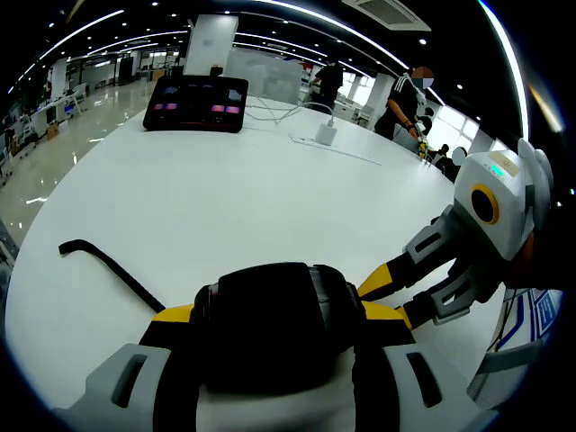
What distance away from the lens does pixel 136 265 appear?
12.9cm

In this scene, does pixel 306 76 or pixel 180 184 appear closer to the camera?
pixel 180 184

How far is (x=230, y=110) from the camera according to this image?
362 millimetres

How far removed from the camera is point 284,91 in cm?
90.7

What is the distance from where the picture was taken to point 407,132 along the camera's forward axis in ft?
3.72

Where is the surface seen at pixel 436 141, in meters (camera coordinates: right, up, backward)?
(4.698, 2.308, -3.982)

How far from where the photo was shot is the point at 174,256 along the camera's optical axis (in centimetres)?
15.0

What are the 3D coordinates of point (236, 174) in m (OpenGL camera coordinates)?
(-0.067, 0.064, -0.267)

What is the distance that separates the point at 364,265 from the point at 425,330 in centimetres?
12.5

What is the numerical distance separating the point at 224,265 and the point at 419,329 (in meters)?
0.23

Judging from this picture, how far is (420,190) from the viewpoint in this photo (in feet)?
1.65

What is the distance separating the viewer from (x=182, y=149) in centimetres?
28.3

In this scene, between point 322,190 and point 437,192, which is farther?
point 437,192

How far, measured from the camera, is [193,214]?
191mm

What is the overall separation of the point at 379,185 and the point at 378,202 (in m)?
0.08

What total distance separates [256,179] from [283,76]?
944 millimetres

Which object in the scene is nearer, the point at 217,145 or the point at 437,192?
the point at 217,145

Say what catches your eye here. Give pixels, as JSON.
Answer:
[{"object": "case", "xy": [274, 325]}, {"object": "black strap", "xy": [109, 265]}]
